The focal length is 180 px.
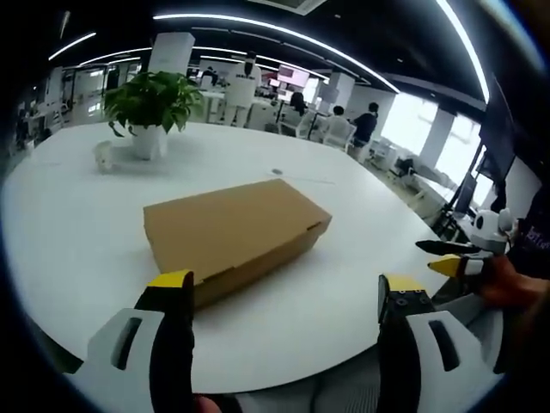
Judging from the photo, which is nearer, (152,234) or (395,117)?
(152,234)

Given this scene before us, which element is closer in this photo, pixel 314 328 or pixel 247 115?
pixel 314 328

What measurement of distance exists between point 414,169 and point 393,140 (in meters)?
1.131

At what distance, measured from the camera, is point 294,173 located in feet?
2.289

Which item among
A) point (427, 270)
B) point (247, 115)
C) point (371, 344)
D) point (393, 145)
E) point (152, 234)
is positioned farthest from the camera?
point (393, 145)

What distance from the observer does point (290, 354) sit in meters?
0.190

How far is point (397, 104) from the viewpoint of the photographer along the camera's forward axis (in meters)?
4.497

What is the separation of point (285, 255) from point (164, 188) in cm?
35.3

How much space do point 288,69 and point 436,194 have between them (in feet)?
10.776

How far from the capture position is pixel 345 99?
18.995ft

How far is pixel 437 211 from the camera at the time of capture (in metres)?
1.672

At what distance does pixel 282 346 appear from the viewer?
0.200m

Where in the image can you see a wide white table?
[78, 231]

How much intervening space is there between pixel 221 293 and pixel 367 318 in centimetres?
26.3

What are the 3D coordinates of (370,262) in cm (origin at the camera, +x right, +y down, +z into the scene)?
(21.6, 15.3, 39.3)

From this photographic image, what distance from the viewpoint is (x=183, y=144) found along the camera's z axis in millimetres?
661

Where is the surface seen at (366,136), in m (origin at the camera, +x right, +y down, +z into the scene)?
(1.790, -1.373, 3.457)

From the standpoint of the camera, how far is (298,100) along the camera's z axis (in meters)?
2.770
